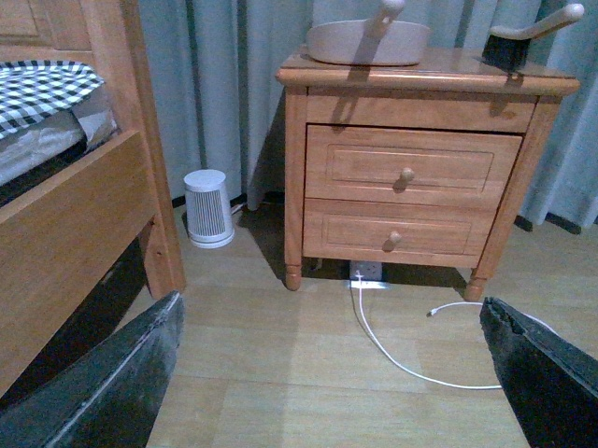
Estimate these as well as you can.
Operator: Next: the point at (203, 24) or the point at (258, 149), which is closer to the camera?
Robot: The point at (203, 24).
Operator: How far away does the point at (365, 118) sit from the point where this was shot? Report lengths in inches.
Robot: 25.5 inches.
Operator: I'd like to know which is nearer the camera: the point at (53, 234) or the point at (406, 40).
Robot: The point at (53, 234).
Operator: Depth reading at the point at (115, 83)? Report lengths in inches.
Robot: 22.9 inches.
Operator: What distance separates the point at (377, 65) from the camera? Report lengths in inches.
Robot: 25.5 inches.
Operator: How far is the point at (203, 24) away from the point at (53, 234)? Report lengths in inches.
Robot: 25.2 inches.
